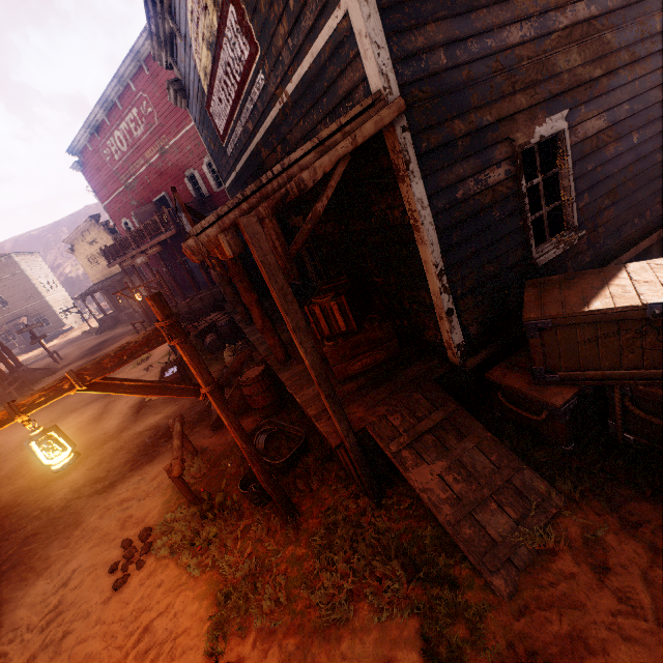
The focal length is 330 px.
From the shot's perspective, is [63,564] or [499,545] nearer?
[499,545]

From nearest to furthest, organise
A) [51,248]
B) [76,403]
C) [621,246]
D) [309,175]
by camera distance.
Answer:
[309,175] < [621,246] < [76,403] < [51,248]

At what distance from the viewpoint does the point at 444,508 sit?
10.7 ft

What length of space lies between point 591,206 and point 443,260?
2745 millimetres

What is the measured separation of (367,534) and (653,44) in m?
7.56

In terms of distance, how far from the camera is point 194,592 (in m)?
4.10

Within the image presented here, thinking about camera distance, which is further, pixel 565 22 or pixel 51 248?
pixel 51 248

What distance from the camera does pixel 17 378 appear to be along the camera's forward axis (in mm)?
20609

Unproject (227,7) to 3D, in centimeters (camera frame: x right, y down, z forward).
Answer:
(-162, -503, 515)

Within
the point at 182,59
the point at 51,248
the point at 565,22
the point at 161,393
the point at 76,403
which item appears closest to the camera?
the point at 161,393

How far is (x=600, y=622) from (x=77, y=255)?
4239cm

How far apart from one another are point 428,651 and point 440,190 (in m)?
4.37

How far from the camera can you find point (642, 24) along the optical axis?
442 centimetres

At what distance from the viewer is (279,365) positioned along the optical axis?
6.56 m

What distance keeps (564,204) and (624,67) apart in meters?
1.93

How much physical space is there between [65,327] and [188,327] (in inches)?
2208

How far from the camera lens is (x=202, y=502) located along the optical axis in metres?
5.32

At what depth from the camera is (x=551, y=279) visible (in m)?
3.96

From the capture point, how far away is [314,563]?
3857 mm

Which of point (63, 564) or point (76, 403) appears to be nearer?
point (63, 564)

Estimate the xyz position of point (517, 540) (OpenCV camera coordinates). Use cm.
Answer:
(166, 187, 296)

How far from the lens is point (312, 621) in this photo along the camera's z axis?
10.9ft

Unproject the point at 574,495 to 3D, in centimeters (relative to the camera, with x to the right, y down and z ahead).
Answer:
(228, 154, 311)
